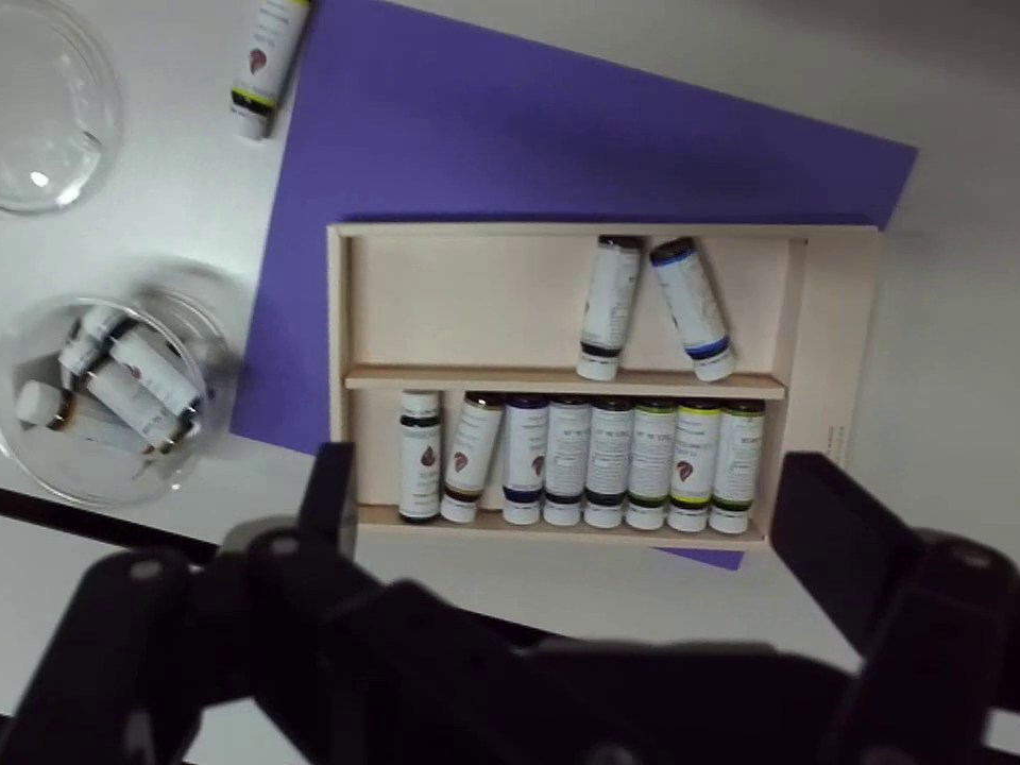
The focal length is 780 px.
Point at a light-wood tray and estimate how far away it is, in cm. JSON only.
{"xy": [455, 293], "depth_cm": 44.6}
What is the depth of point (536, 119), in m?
0.420
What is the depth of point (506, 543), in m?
0.492
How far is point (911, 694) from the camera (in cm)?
7.9
